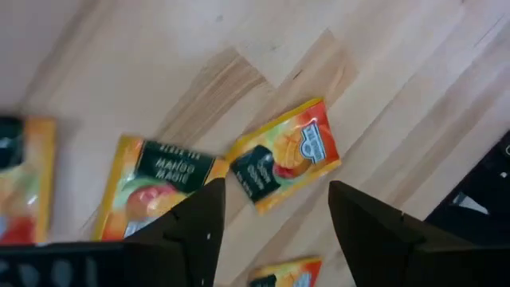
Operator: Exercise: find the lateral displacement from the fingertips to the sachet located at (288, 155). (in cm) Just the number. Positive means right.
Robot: 1.2
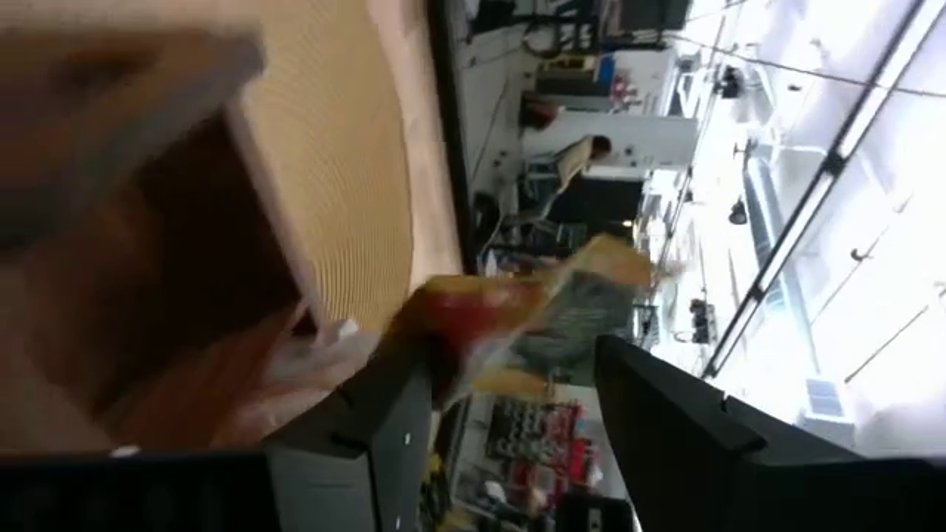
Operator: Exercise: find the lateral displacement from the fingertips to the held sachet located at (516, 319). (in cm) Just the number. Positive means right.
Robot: -0.2
